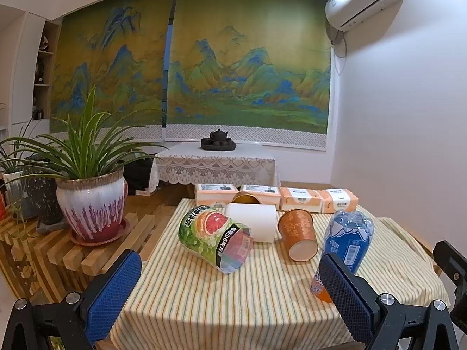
Operator: Not the length, the width: how wide is the orange cup? I need it in cm. Leave out the unit.
Robot: 6.2
